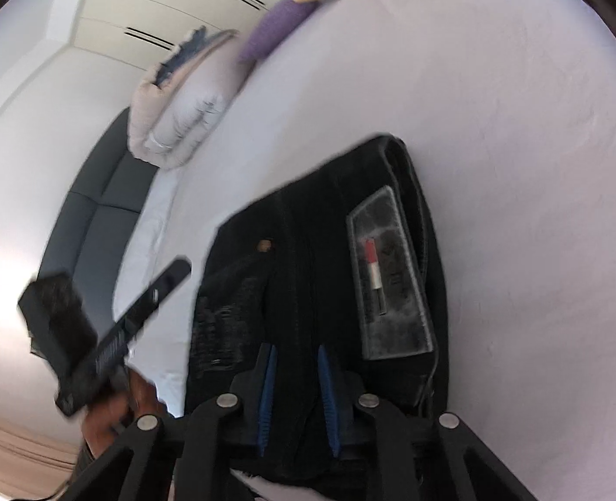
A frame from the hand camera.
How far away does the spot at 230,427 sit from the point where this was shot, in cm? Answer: 6.5 cm
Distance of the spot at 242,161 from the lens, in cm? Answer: 53.6 cm
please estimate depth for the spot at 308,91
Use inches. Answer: 16.3 in
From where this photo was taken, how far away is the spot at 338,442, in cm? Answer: 6.2 cm
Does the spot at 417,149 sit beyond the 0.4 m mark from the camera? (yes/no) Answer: no
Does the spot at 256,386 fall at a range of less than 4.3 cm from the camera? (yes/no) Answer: no
